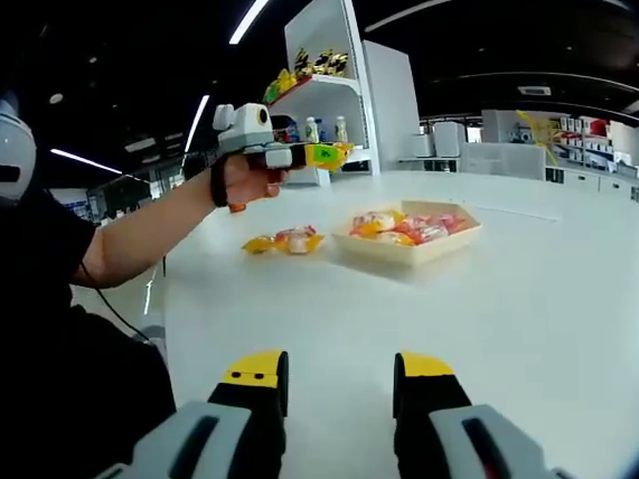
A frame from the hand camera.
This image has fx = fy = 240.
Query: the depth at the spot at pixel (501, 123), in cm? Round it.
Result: I'd say 438 centimetres.
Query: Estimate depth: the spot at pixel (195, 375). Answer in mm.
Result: Depth: 145 millimetres.
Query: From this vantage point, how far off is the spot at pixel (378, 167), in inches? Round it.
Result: 47 inches from the camera.
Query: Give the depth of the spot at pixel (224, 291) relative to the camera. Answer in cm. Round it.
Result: Maybe 27 centimetres.
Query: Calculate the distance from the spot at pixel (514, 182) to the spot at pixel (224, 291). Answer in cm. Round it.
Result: About 94 centimetres.
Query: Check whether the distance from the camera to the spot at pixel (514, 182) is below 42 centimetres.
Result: No
